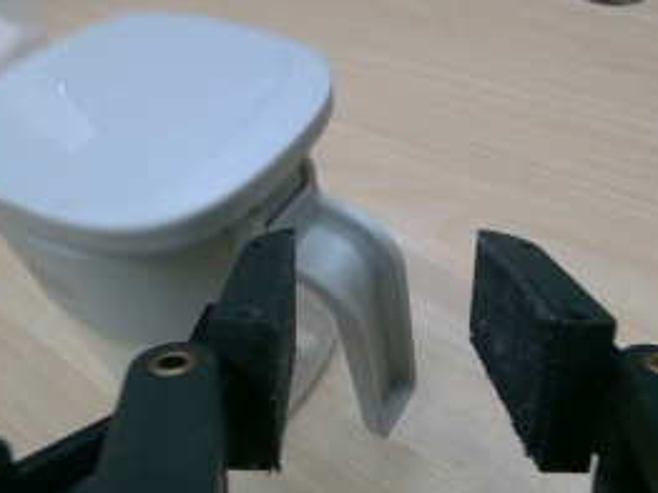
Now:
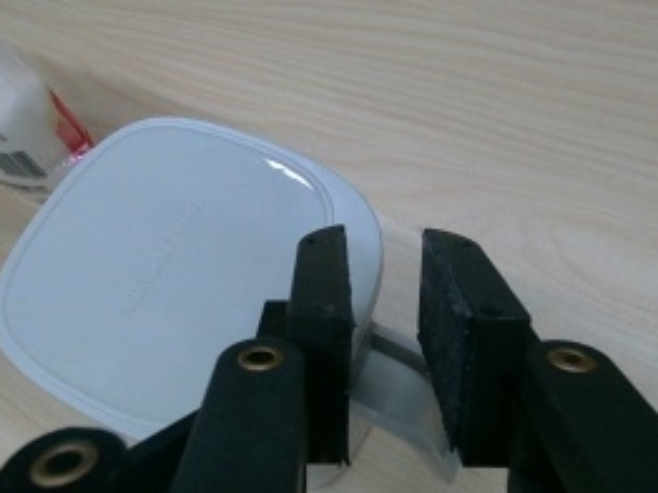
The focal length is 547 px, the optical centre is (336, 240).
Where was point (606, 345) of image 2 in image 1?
hidden
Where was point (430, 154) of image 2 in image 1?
[406, 164]
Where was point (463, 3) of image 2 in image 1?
[452, 53]
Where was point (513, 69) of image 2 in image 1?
[492, 105]
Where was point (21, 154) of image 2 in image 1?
hidden
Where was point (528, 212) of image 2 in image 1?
[495, 219]
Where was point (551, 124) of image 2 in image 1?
[523, 150]
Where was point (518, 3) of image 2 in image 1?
[502, 57]
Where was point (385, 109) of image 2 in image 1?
[368, 125]
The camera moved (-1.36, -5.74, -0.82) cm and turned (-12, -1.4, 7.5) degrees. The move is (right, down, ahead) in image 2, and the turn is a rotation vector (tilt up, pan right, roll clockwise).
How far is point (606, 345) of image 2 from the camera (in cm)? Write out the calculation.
Same point in image 1: hidden, so can't triangulate
Depth by eye ≈ 21.1 cm
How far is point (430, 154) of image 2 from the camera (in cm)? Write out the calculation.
Same point in image 1: (406, 164)
Lens distortion: small
Without the rotation = (406, 164) rotated by (12, 1.4, -7.5) degrees = (405, 32)
Shift in y = 32 - 154 = -122 px
Pixels from centre = 32 - 240 = -208 px
Depth = (focal length × move down - pixels from centre × move ahead) / shift = (547 × (-5.74) - (-208) × (-0.82)) / (-122) = (-3139.78 - 170.56) / (-122) = -3310.34 / (-122) = 27.1 cm
